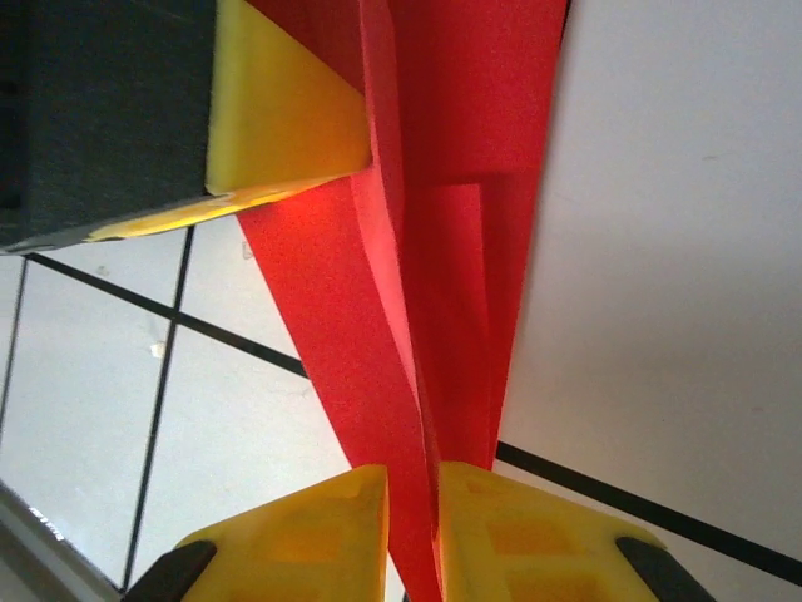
From the end effector fingertips to the paper located at (x=439, y=251) it is 4.9 centimetres.
